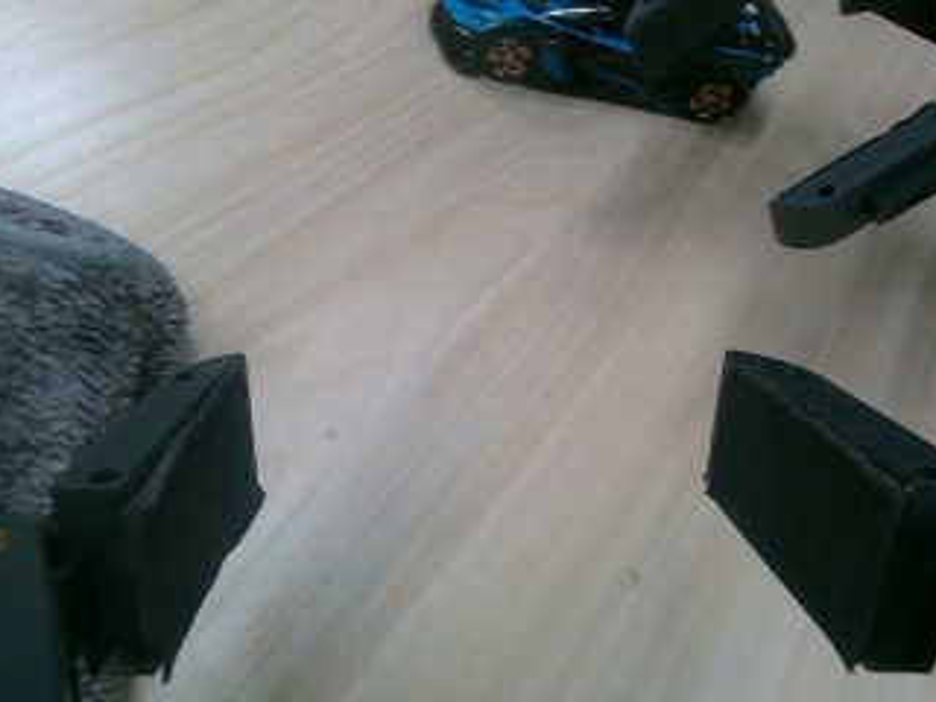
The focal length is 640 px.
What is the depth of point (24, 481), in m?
0.124
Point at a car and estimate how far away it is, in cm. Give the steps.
Position in the image: (565, 48)
Opposite edges: (448, 61), (785, 61)
Size in pixels = 785 - 448 = 337 px
True size ≈ 13.8 cm
Distance from the camera = focal length × true size / size in pixels = 640 × 13.8 / 337 = 26.2 cm
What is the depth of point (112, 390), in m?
0.133
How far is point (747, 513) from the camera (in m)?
0.089
